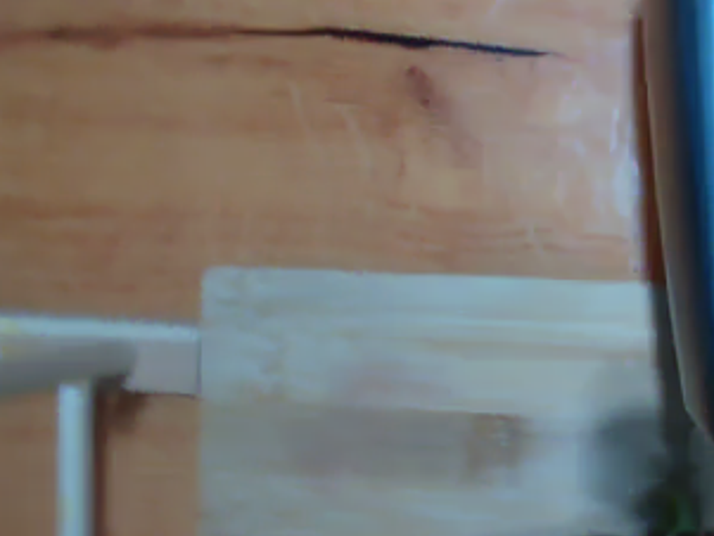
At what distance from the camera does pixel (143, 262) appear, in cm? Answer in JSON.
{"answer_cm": 32.8}
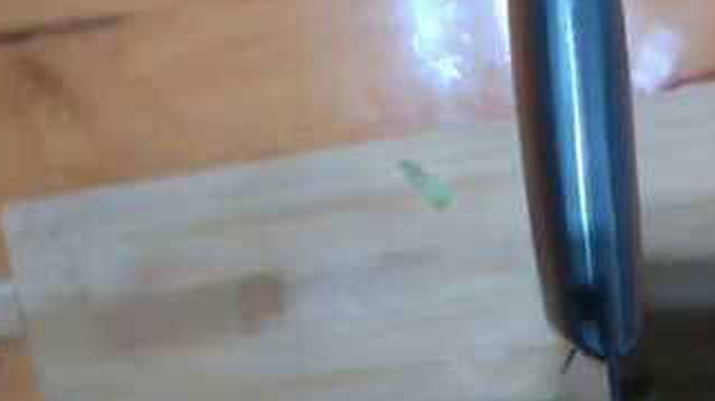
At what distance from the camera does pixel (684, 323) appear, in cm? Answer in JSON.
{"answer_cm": 30.9}
